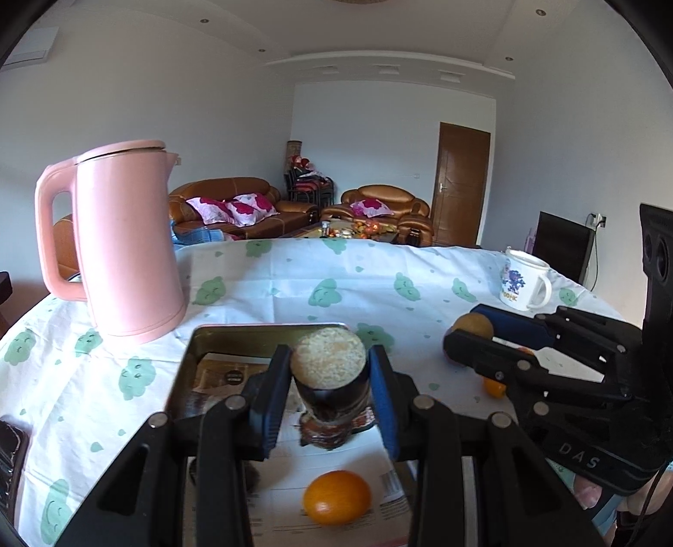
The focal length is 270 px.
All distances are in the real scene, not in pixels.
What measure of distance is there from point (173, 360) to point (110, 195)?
18.7cm

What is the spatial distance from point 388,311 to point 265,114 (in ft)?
13.804

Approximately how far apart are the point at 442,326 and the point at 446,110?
450.7 cm

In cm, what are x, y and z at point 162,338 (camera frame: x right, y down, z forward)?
(-20.8, 7.5, 26.0)

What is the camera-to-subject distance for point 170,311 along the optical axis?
27.9 cm

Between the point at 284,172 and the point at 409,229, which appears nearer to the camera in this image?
the point at 409,229

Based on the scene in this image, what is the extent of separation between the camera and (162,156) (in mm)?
232

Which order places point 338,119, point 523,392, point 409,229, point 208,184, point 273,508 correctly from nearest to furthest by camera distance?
point 523,392, point 273,508, point 208,184, point 409,229, point 338,119

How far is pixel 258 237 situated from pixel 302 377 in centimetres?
247.1

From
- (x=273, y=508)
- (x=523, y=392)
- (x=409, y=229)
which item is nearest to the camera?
(x=523, y=392)

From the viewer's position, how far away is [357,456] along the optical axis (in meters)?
0.158

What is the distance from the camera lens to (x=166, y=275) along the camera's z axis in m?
0.273

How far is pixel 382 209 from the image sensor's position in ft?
11.400

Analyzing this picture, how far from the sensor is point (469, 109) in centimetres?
334.9

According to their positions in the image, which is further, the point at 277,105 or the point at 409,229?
the point at 277,105

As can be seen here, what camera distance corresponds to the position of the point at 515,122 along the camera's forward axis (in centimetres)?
245.1

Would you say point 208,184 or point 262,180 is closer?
point 208,184

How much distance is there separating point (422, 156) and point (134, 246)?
4.405 metres

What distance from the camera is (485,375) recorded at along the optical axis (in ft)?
0.355

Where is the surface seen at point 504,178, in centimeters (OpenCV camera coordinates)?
(238.4, -137.2, 303.1)

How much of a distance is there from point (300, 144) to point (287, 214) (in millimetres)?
1923

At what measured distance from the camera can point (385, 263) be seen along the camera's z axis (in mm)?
467

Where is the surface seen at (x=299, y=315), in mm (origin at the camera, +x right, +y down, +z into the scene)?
(-49, 55, 347)
